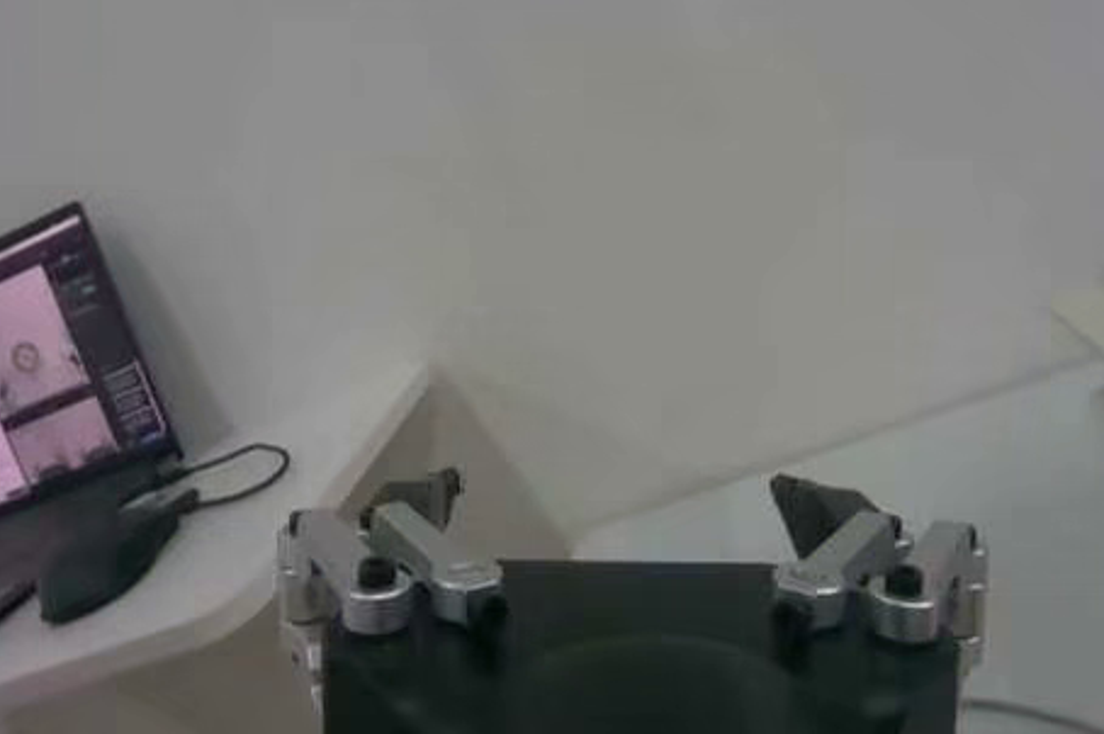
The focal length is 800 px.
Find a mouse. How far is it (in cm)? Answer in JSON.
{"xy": [105, 557], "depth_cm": 48.5}
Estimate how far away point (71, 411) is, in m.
0.738
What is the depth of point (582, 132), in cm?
65.3
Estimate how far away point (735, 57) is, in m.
0.623
